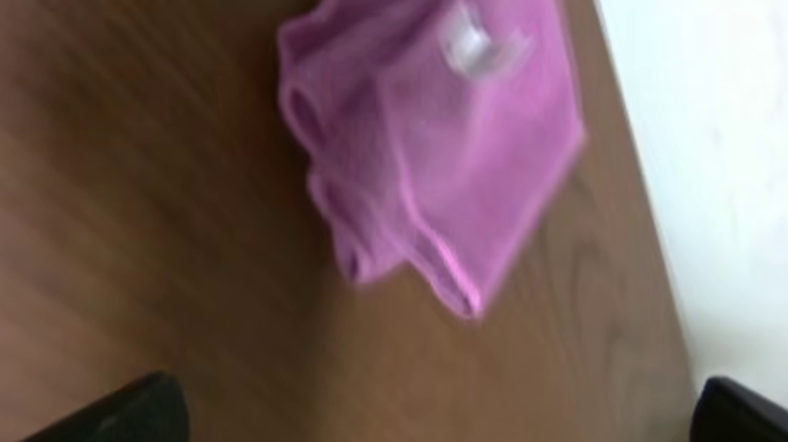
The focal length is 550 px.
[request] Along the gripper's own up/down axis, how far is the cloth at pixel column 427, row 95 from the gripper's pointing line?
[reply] 1.7 cm up
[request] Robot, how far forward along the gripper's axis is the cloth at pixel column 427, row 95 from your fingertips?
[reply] 14.1 cm
